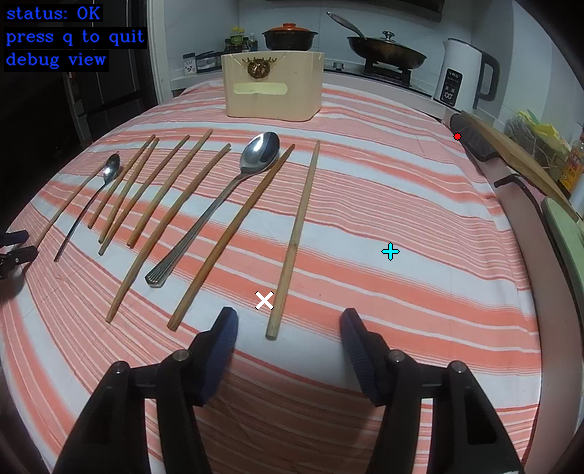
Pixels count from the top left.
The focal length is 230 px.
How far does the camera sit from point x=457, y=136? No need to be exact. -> 33 cm
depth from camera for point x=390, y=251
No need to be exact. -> 15 cm
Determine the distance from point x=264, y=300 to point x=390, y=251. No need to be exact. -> 10 cm
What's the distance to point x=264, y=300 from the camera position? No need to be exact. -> 13 cm
